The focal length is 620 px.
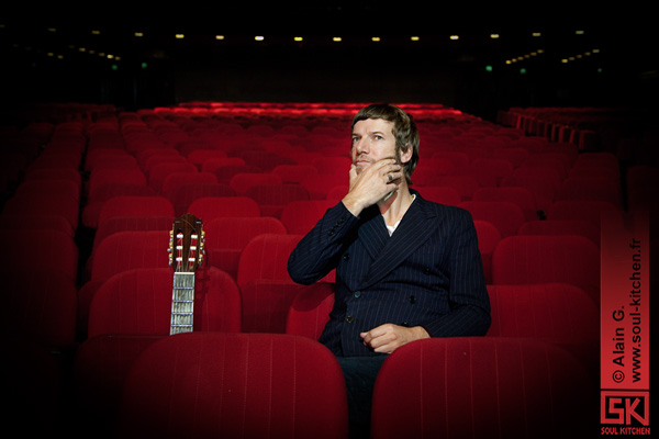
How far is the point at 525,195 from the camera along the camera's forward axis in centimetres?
477

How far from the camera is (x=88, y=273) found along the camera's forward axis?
3.53 meters

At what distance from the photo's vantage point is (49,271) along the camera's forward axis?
2.45 metres

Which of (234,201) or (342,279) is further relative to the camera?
(234,201)

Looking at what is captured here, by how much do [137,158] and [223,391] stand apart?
6.27 metres

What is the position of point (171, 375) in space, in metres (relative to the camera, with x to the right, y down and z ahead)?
(-0.40, 0.40, 1.59)

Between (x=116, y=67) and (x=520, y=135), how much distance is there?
23.2 metres

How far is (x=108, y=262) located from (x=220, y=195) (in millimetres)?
1987

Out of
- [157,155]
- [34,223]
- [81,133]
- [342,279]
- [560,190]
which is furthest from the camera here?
[81,133]

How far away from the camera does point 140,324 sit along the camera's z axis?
2383mm

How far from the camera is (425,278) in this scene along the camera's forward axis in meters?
2.14

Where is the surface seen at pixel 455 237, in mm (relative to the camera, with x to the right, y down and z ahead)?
(437, 63, 2160)

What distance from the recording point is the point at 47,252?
3.17m

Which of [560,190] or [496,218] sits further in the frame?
[560,190]

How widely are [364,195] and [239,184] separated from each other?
3622mm

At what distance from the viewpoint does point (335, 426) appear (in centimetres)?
160

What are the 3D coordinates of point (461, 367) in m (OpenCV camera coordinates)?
(0.34, 0.38, 1.61)

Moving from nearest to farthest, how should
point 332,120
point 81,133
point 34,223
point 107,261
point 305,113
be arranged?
point 107,261
point 34,223
point 81,133
point 332,120
point 305,113

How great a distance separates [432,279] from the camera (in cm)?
214

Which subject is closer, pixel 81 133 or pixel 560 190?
pixel 560 190

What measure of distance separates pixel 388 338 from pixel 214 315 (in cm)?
82

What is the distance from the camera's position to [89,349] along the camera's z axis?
6.24 ft

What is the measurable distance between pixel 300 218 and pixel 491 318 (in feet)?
6.88
